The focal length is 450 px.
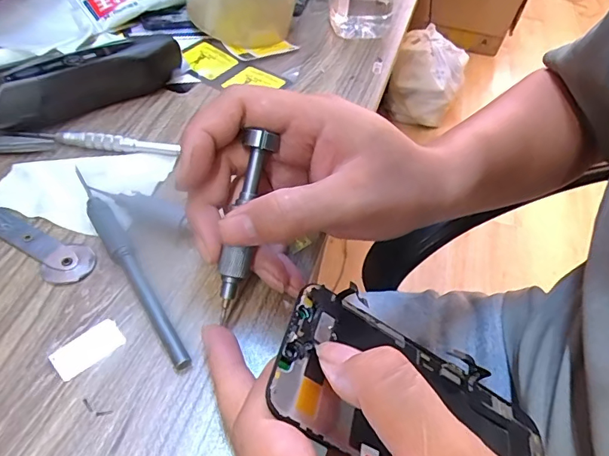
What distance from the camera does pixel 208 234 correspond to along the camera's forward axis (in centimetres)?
21.6

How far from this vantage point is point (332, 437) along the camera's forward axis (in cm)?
16.5

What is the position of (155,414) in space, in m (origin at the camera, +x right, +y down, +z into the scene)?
(-0.067, 0.084, 0.202)

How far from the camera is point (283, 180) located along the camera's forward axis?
9.65 inches

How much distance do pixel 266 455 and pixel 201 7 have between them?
474 mm

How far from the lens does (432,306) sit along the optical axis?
0.419 meters

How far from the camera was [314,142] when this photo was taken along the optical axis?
22.0cm

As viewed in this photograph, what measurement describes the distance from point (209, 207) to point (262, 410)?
0.332 feet

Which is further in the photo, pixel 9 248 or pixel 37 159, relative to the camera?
pixel 37 159

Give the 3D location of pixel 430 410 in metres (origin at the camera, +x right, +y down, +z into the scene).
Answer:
(0.041, 0.060, 0.147)

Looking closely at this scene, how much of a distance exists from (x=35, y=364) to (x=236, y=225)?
0.379ft

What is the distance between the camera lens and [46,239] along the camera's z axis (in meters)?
0.255

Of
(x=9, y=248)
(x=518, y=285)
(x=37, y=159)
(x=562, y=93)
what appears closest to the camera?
(x=9, y=248)

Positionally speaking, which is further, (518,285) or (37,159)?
(518,285)

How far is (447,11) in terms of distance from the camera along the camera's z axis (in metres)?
1.707

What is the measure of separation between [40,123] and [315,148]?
0.210 m

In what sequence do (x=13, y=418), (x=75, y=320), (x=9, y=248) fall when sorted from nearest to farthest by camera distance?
(x=13, y=418) → (x=75, y=320) → (x=9, y=248)

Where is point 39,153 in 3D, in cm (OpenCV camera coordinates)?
(-17.7, -5.0, 30.1)

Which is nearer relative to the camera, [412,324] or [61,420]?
[61,420]

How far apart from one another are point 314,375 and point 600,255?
190 mm

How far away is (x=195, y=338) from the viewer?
0.228 metres

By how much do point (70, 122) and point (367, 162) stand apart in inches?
9.13

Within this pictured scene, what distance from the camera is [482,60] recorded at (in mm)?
1866
